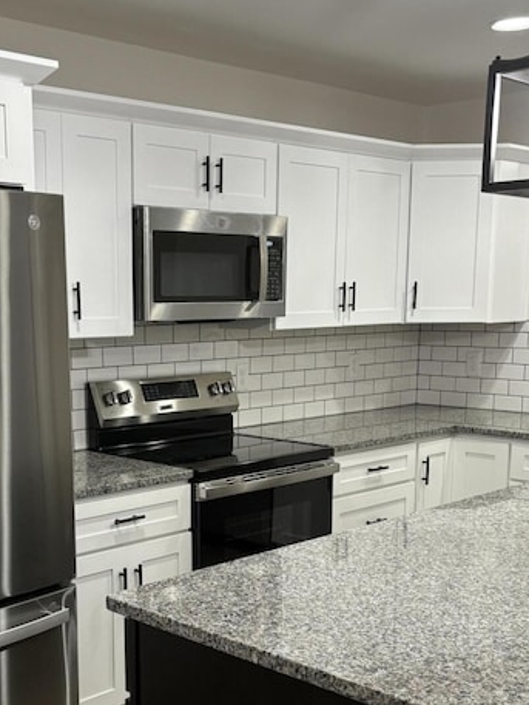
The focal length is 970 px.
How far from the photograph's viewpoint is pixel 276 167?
165 inches

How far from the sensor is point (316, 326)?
14.5ft

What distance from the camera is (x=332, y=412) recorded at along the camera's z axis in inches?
199

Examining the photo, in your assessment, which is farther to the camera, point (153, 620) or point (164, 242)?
point (164, 242)

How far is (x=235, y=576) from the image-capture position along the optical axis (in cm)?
212

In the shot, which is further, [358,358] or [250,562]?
[358,358]

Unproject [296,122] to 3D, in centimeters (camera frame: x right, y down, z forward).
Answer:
(14, -105, 470)

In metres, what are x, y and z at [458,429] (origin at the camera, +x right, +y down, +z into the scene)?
(0.94, 0.38, 4.78)

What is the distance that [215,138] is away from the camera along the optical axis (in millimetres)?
3908

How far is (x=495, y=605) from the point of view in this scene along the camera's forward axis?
6.29ft

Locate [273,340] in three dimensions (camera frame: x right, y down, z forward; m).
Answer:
(0.04, -0.05, 4.67)

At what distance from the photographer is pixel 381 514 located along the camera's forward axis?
4.40 m

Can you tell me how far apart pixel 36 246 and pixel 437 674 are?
1644 millimetres

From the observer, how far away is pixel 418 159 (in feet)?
16.0

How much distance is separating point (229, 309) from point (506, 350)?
1.91 meters

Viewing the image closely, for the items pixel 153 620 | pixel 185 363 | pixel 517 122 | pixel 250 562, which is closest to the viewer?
pixel 153 620

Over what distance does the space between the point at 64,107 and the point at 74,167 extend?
0.64ft

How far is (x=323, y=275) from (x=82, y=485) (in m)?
1.75

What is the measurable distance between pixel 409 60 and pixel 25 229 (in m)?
2.31

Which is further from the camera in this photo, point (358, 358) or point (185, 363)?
point (358, 358)

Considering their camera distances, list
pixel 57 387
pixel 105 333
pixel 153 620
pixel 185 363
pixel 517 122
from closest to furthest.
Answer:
1. pixel 153 620
2. pixel 57 387
3. pixel 105 333
4. pixel 185 363
5. pixel 517 122

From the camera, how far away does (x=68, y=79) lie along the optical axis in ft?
12.3

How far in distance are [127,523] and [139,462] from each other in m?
0.41
